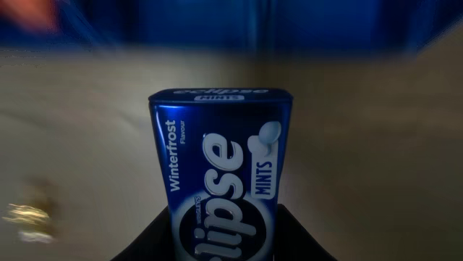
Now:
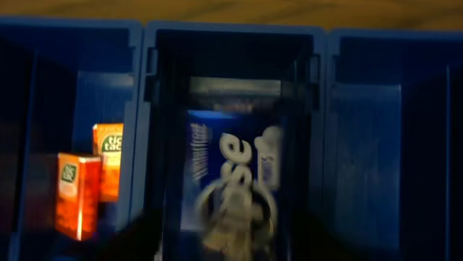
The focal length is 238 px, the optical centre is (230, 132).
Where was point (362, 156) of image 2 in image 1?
out of view
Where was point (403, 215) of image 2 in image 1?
out of view
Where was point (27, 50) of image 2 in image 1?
out of view
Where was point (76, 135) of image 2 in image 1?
out of view
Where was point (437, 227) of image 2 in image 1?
out of view
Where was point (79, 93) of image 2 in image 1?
out of view
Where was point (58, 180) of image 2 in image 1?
out of view
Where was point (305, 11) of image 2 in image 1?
out of view
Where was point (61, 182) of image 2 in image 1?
out of view
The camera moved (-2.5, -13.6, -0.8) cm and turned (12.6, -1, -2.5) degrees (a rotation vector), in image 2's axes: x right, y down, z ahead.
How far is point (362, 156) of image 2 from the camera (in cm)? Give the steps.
In image 1: out of view, so can't triangulate
Estimated depth ≈ 19.6 cm
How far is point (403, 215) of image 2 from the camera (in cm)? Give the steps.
In image 1: out of view, so can't triangulate
Estimated depth ≈ 18.7 cm
